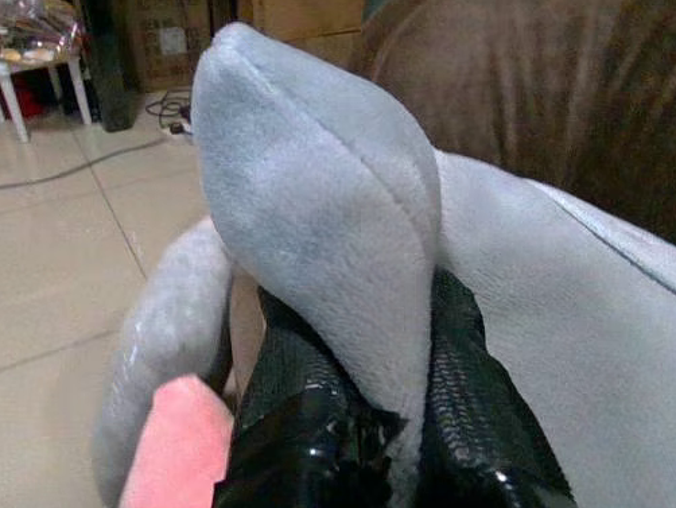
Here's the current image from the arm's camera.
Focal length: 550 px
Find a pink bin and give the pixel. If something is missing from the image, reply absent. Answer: absent
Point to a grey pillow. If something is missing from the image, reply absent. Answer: [331, 202]
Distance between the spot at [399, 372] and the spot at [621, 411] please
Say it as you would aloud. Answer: Six centimetres
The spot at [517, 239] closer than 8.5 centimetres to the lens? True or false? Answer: False
